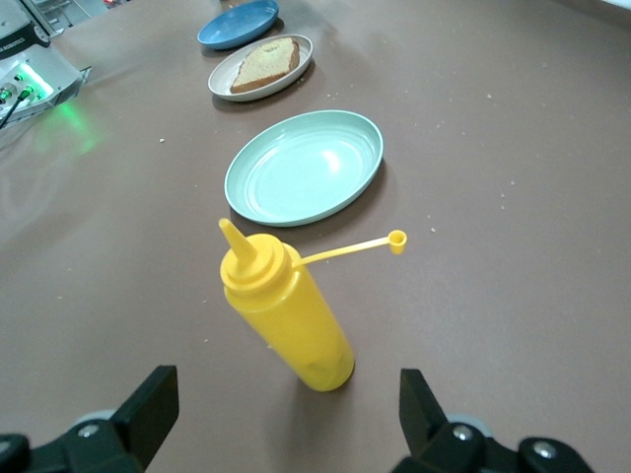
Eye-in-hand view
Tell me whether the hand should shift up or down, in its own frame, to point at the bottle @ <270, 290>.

In the gripper's frame, the vertical direction toward the bottle @ <270, 290> is up.

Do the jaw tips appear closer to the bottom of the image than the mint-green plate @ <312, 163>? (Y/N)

Y.

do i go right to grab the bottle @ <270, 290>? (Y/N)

N

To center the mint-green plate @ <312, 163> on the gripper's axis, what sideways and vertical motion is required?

The sideways and vertical offset from the gripper's axis to the mint-green plate @ <312, 163> is 7 millimeters to the right and 116 millimeters up.

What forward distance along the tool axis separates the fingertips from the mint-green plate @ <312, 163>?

Along where the gripper points, the separation between its tips and the mint-green plate @ <312, 163> is 332 millimeters.

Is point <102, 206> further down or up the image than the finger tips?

In the image, point <102, 206> appears further up.

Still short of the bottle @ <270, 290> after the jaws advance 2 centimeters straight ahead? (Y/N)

Y

